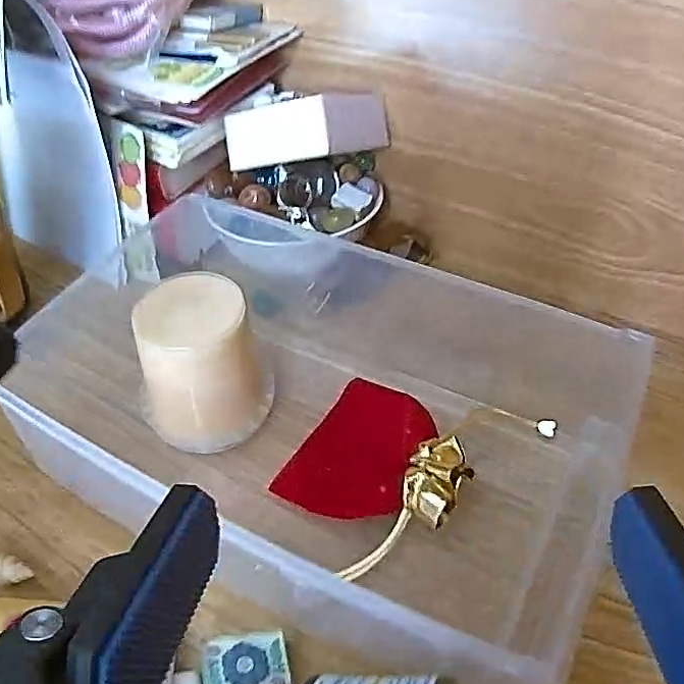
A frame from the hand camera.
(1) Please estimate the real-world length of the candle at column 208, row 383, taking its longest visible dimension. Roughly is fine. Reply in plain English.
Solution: At full length, the candle at column 208, row 383 measures close to 9 centimeters.
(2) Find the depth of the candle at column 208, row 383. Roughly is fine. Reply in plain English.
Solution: The camera depth at the candle at column 208, row 383 is 27 centimeters.
